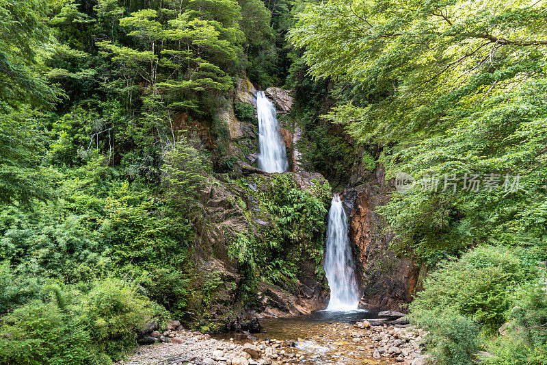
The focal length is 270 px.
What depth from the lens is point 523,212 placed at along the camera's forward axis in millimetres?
3184

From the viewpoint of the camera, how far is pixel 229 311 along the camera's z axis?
897 cm

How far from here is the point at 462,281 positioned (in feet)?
22.9

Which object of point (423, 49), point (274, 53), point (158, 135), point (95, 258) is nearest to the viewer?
point (423, 49)

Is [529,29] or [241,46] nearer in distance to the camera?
[529,29]

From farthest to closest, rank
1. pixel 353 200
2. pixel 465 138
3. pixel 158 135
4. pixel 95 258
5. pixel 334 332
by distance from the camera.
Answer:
pixel 353 200, pixel 158 135, pixel 334 332, pixel 95 258, pixel 465 138

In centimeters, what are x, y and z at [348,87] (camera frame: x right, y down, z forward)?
(495, -623, 1809)

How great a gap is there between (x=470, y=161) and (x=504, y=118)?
63cm

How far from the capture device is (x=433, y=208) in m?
5.35

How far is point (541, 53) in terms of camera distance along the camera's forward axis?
4.14 metres

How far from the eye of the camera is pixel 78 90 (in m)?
12.3

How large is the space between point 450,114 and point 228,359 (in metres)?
6.89

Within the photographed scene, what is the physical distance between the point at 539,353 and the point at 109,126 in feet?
47.4

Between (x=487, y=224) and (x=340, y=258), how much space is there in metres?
11.3

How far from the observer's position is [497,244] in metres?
7.86

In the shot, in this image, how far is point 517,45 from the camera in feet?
14.7

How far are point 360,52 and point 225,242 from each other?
737cm

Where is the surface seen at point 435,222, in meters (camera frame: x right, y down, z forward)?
(3.61, 0.88, 6.09)

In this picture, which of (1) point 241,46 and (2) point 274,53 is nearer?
(1) point 241,46

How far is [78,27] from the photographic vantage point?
43.5 feet

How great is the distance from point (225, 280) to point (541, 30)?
9.63 metres

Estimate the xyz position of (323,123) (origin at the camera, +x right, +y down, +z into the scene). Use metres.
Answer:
(3.68, -4.31, 20.06)

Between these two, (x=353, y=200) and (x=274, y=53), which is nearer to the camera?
(x=353, y=200)
